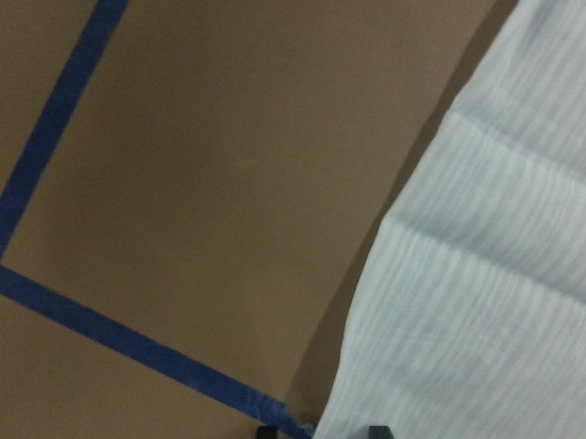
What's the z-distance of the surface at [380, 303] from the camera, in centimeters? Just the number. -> 15.5
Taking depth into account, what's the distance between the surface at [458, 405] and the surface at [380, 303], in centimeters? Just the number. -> 4.8
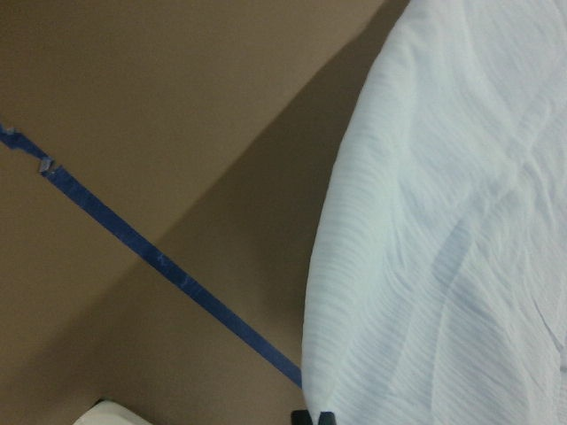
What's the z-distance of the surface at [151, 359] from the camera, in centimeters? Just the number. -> 24.9
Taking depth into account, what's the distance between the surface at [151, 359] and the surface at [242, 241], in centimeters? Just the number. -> 9.0
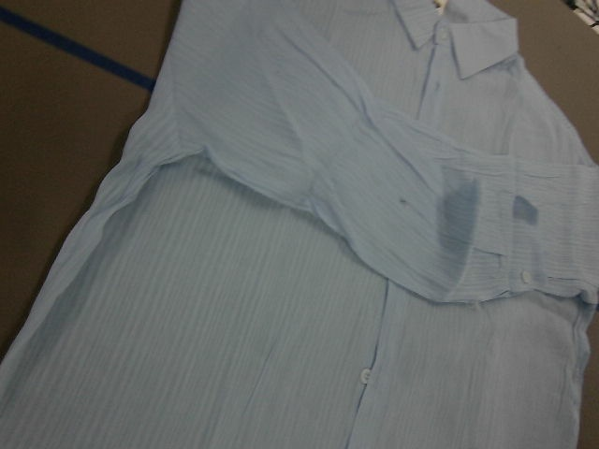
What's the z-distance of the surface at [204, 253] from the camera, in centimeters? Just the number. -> 31.8
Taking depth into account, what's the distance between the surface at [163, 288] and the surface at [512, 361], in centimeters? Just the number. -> 36.2
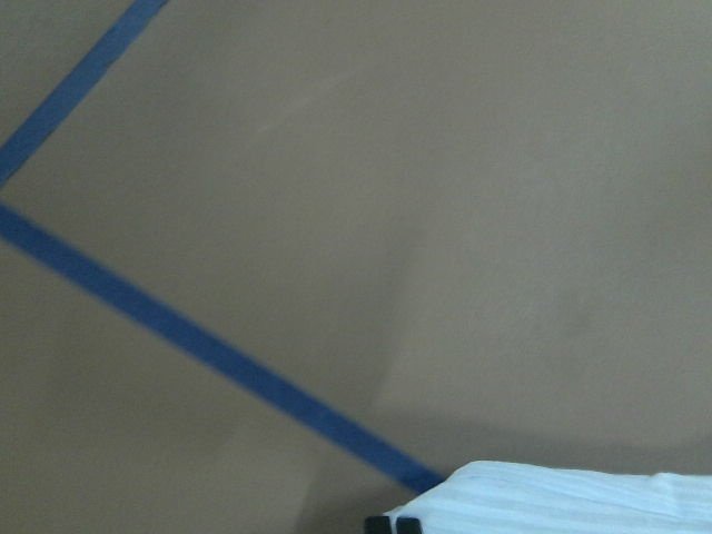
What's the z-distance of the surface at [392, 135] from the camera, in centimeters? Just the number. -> 22.2
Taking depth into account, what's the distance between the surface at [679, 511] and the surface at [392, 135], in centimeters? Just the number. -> 19.3
